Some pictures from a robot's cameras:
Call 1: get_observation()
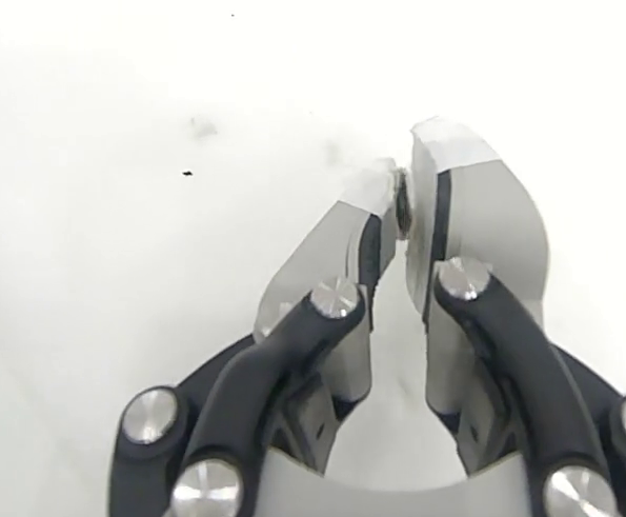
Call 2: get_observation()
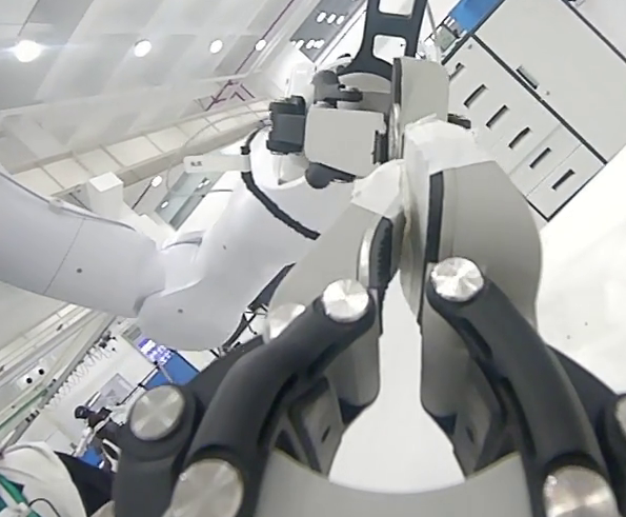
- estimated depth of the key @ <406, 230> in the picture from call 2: 11.4 cm
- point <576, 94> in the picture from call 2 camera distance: 192.6 cm
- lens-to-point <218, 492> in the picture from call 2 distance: 6.4 cm
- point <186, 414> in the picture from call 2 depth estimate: 7.7 cm
